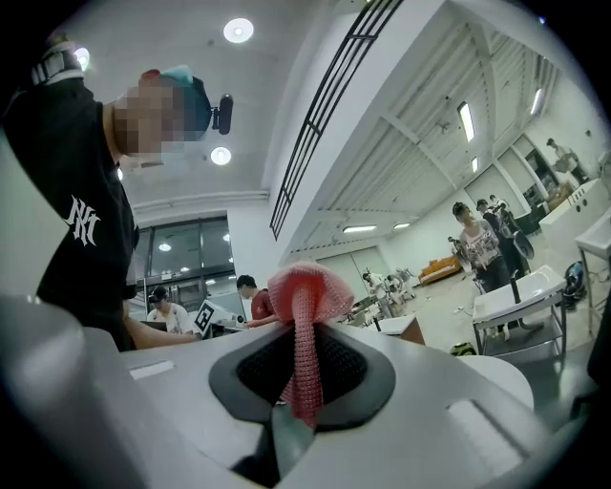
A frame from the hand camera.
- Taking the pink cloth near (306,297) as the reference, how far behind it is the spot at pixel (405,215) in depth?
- 4.48 m
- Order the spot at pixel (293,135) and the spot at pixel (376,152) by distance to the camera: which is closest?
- The spot at pixel (376,152)
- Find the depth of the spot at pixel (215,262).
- 3.84 m
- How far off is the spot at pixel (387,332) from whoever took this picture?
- 1.36 m
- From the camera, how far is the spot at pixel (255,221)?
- 4.58 m
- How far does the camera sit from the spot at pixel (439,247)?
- 4.45 m
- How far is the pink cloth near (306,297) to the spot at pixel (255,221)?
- 4.86 m
